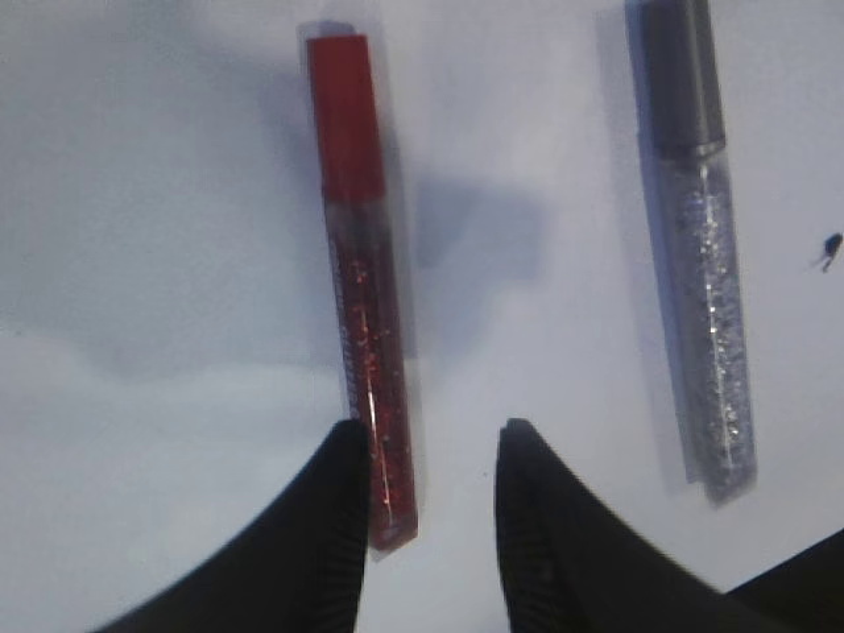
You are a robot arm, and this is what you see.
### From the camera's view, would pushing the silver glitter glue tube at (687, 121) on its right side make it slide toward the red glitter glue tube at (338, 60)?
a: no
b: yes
b

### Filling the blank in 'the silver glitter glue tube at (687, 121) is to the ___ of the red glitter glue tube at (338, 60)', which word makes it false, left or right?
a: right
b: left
b

